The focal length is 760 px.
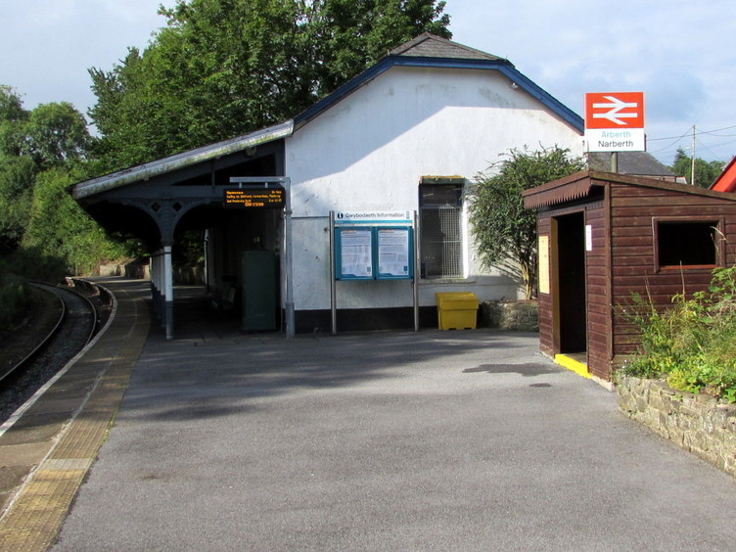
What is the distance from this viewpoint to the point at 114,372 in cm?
1071

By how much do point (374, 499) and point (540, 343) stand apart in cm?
610

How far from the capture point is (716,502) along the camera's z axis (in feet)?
16.0

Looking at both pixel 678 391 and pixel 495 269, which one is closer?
pixel 678 391

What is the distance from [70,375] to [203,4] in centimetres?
2327

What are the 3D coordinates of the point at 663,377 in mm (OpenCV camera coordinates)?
(2588, 889, 6595)

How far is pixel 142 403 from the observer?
844 cm

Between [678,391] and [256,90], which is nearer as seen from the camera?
[678,391]

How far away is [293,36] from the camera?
1035 inches

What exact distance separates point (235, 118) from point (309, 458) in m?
23.1

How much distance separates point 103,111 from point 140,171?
35.5 meters

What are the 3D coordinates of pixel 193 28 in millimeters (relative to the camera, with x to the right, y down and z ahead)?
(-6907, -9773, 29958)

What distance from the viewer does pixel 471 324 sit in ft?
48.6

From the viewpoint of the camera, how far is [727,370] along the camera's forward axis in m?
5.62

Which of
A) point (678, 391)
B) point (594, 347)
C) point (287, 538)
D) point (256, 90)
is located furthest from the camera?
point (256, 90)

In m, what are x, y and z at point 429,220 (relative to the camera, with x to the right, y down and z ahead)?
(1.26, -1.14, 15.50)

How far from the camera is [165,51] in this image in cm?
3314

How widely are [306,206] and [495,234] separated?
373 centimetres

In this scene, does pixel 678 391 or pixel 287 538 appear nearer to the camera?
pixel 287 538

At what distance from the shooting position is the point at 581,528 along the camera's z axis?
451 centimetres

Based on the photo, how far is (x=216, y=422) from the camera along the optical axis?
293 inches

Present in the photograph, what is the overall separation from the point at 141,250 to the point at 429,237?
1238 inches

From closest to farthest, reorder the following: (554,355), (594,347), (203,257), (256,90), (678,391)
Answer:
(678,391) < (594,347) < (554,355) < (256,90) < (203,257)
